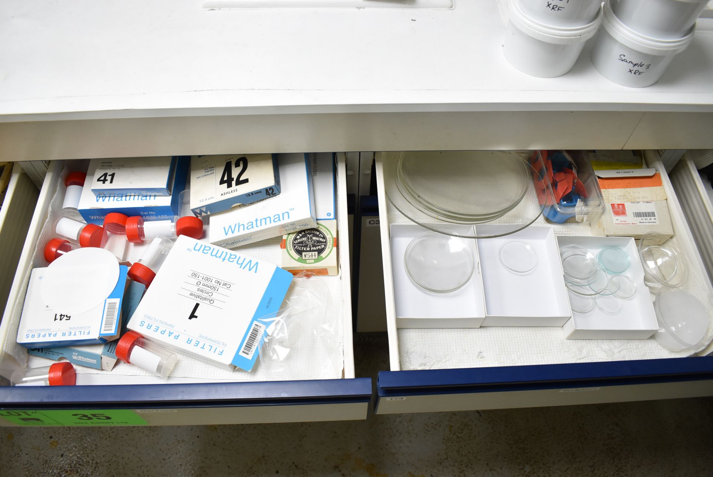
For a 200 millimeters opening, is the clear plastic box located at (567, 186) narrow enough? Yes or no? Yes.
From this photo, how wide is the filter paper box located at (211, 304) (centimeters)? 15.1 centimeters.
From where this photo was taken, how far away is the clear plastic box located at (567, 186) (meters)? 0.820 meters.
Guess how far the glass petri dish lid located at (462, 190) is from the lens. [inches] 33.0 inches.
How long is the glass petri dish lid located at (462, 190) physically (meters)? 0.219 meters.
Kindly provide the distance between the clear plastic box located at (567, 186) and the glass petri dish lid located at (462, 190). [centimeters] 14.4 centimeters.
